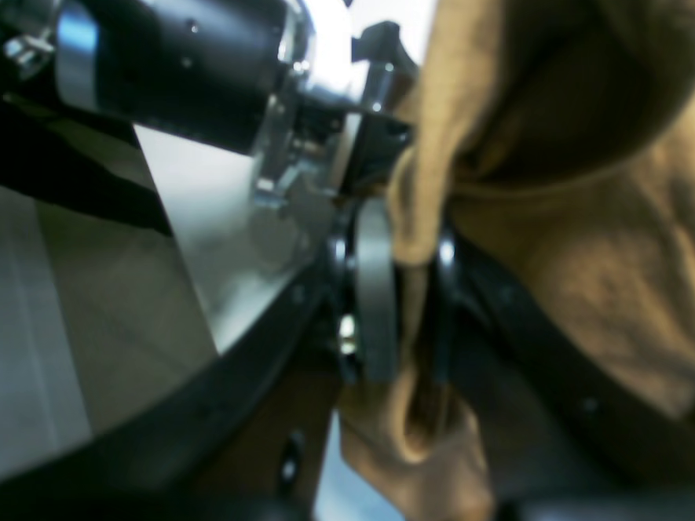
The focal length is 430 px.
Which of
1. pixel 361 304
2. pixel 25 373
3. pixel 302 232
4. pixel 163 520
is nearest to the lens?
pixel 163 520

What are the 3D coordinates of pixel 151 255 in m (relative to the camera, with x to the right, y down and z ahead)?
(-0.600, -0.015, 1.439)

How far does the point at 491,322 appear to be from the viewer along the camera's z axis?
0.073 metres

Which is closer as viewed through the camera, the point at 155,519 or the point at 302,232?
the point at 155,519

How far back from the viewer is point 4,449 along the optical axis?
1257mm

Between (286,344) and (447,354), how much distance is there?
0.039 m

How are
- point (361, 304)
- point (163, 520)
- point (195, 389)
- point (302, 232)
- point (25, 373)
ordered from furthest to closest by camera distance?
point (25, 373) > point (302, 232) > point (361, 304) > point (195, 389) > point (163, 520)

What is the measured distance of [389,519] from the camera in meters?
0.213

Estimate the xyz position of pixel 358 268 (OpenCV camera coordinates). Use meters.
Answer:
(0.003, 0.002, 0.092)

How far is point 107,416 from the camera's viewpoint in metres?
1.446

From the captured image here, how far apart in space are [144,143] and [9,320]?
1.441 m

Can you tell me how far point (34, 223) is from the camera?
1.645m

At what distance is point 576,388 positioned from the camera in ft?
0.189

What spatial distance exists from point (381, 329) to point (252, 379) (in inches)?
1.42

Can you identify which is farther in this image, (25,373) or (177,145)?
(25,373)

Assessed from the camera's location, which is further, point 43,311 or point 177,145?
point 43,311

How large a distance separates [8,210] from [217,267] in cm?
170.0

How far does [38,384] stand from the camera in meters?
1.399

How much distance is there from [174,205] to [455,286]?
25.0 centimetres

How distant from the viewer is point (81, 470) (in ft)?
0.168

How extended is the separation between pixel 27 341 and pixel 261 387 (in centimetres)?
168.1

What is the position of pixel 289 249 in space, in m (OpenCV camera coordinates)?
(-0.032, -0.006, 0.253)

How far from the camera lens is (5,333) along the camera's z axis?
1.406 m
